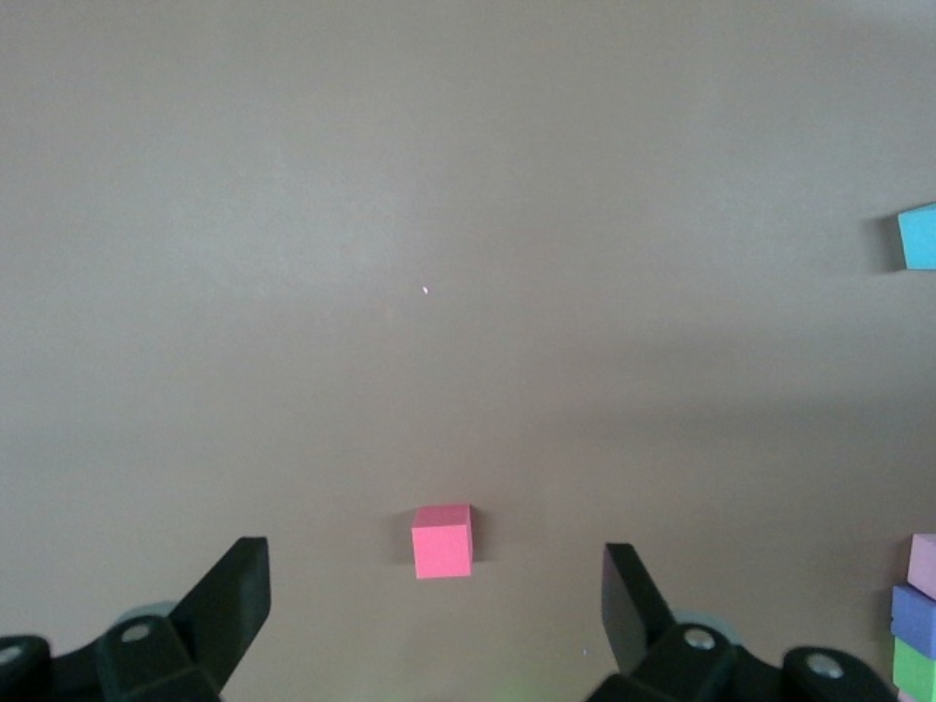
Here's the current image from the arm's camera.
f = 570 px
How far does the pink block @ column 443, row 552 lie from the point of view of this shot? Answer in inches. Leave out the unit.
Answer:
24.3
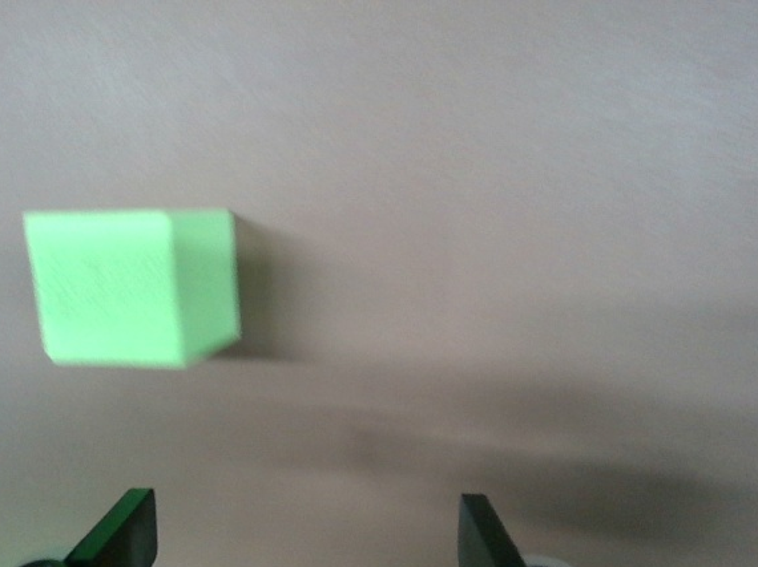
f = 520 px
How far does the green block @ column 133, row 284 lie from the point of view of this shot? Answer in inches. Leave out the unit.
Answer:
7.6
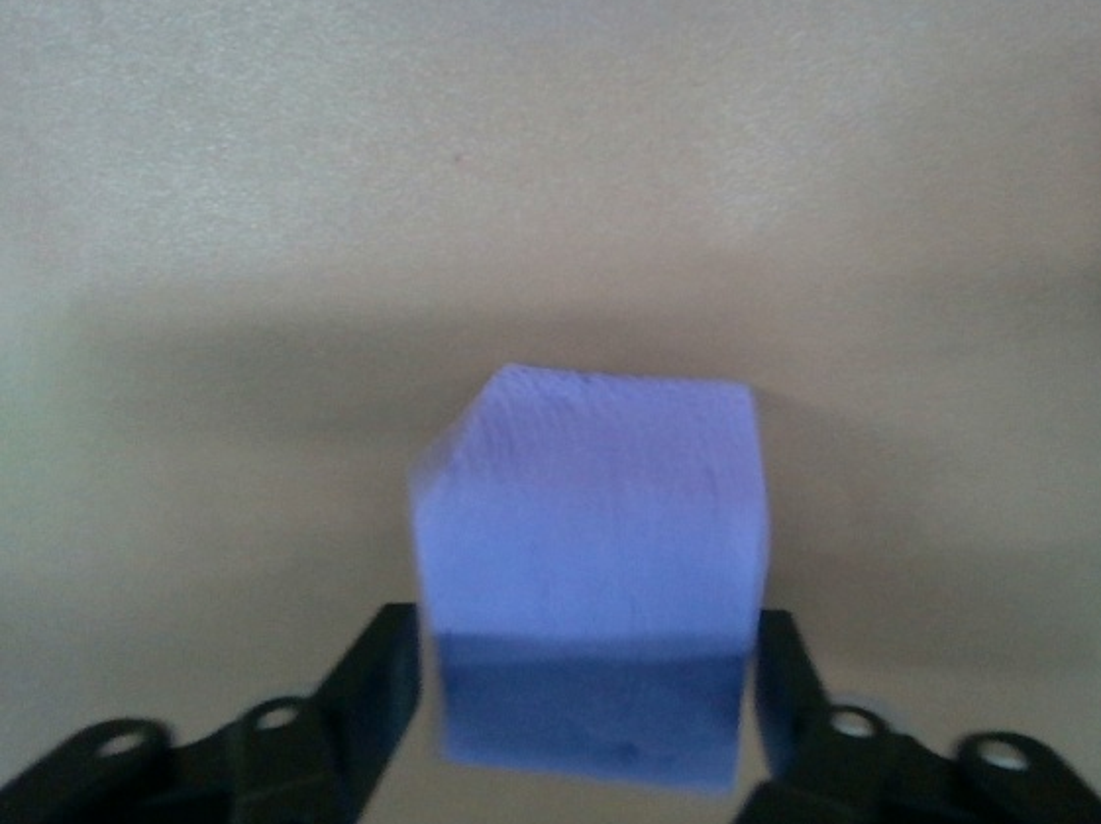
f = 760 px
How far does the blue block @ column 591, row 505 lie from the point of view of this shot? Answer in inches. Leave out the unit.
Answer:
5.2
